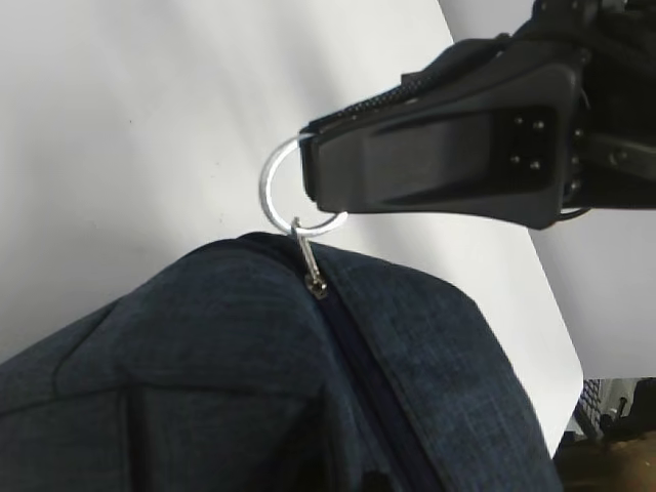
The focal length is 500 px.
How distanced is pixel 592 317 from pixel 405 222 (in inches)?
14.53

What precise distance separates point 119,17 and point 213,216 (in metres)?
0.142

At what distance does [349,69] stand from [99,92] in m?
0.258

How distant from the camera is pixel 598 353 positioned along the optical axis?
2.317 ft

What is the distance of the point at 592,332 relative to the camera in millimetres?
701

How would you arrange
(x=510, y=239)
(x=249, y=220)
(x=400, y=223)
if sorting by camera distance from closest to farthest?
(x=249, y=220) → (x=400, y=223) → (x=510, y=239)

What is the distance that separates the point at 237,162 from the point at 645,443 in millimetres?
1296

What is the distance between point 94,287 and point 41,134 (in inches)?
3.46

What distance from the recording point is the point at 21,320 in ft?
0.796

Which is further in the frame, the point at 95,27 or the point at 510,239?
the point at 510,239

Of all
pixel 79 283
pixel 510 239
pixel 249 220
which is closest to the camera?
pixel 79 283

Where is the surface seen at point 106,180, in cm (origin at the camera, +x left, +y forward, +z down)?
(12.7, 29.2, -2.8)

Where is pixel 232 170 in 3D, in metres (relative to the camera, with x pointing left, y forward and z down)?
(0.068, 0.358, -0.041)

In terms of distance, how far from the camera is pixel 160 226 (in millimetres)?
307

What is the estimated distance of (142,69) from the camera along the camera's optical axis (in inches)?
12.95

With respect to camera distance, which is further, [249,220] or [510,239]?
[510,239]

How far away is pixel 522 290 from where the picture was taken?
633 mm

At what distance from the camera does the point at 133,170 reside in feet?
1.000

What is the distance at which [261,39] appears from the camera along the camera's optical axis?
41.7cm

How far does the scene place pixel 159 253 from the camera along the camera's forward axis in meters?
0.302

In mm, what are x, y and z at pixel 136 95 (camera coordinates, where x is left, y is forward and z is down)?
(121, 321, -84)

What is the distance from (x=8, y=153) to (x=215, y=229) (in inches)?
4.80

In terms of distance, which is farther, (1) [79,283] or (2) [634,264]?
(2) [634,264]
